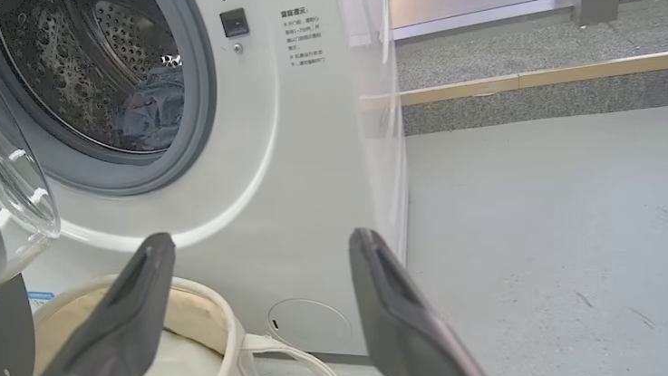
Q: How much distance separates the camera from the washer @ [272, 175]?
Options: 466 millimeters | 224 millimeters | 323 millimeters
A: 466 millimeters
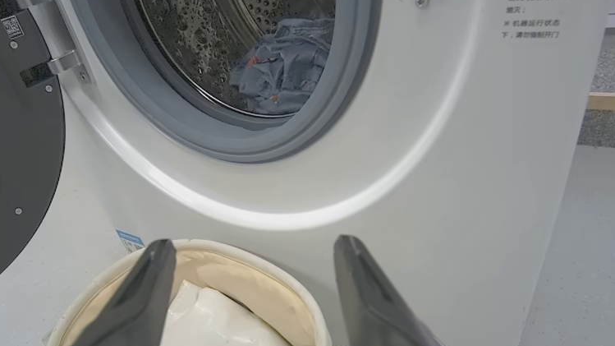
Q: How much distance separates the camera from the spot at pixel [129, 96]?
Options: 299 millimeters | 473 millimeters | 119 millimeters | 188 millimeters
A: 473 millimeters
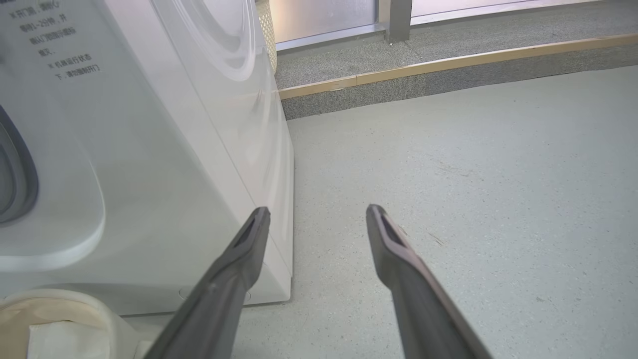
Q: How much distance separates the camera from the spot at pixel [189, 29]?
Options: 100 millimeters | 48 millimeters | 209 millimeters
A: 209 millimeters
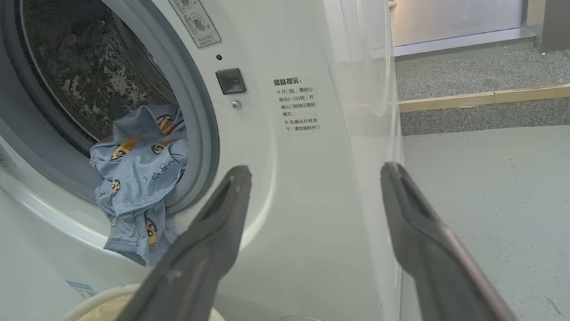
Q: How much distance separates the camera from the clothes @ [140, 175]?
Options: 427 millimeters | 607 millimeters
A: 427 millimeters
